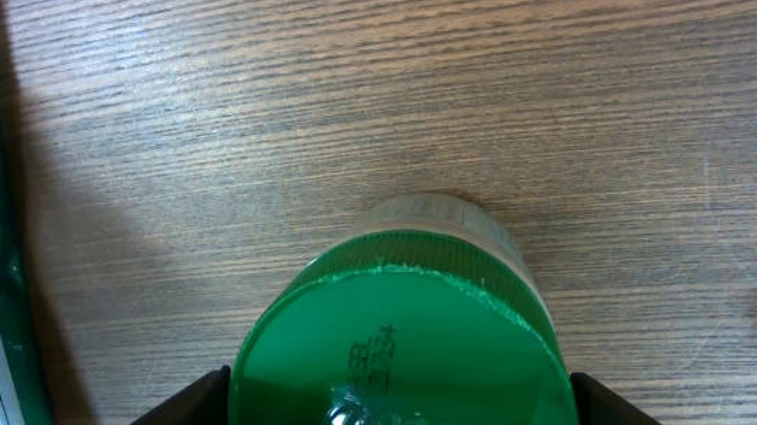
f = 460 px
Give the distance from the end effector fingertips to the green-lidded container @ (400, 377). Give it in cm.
1.7 cm

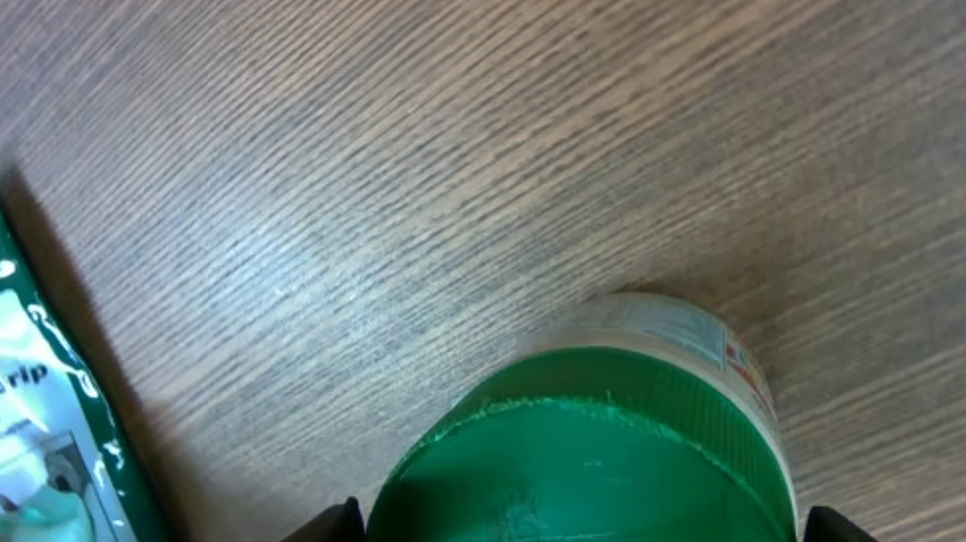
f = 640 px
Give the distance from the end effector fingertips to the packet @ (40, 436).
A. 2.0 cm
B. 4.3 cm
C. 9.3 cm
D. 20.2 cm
D

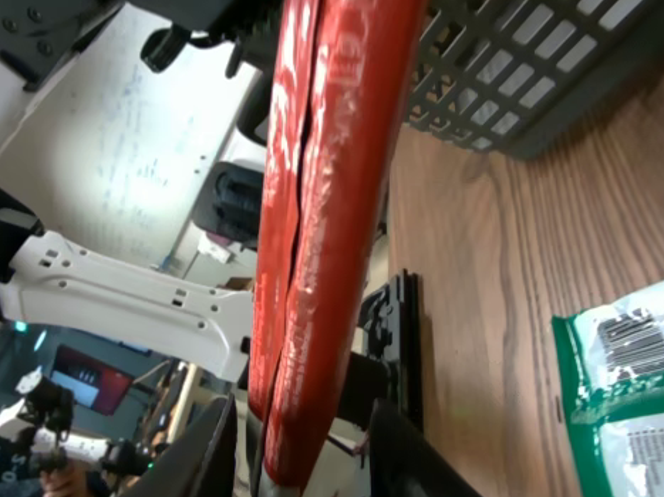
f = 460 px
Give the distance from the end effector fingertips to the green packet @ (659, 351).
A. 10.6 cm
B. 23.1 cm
B

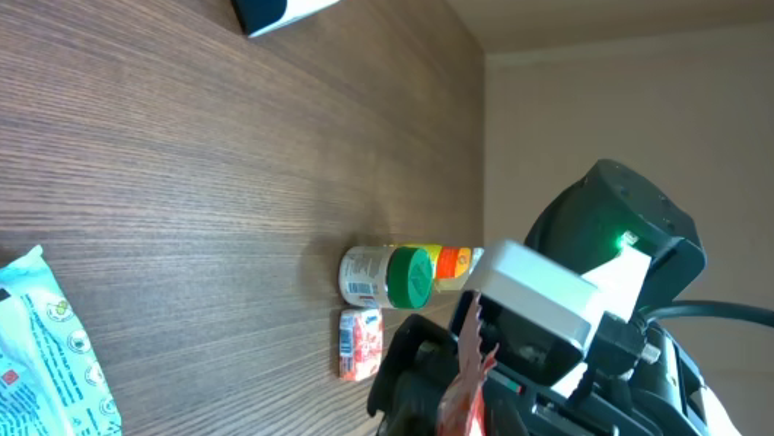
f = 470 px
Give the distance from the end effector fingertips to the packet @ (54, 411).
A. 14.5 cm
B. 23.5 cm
B

